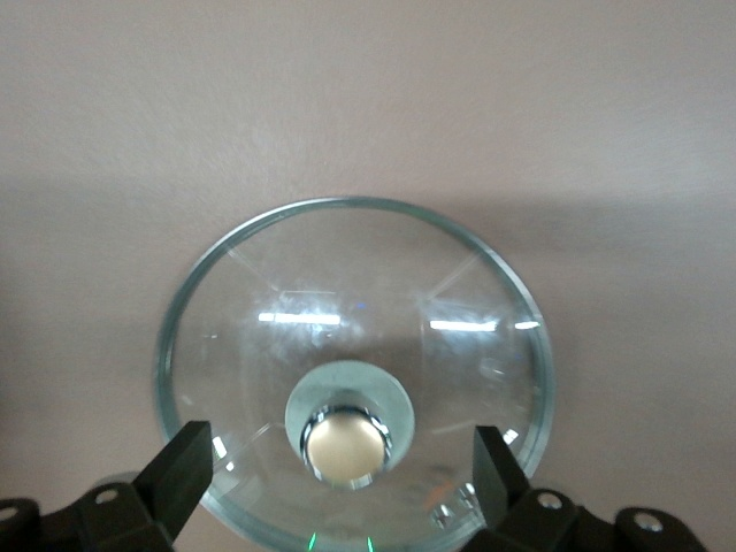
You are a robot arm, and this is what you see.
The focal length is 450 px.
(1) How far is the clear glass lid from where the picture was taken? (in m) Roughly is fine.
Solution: The clear glass lid sits about 0.27 meters away.
